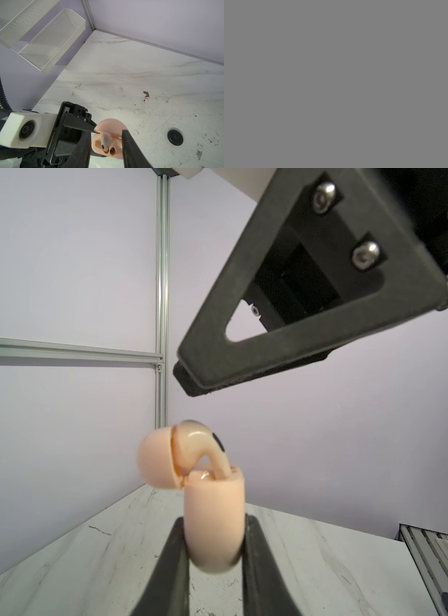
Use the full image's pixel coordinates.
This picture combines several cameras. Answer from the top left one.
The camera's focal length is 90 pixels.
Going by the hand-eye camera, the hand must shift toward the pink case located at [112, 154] down.
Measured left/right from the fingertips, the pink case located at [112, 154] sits 0.008 metres right.
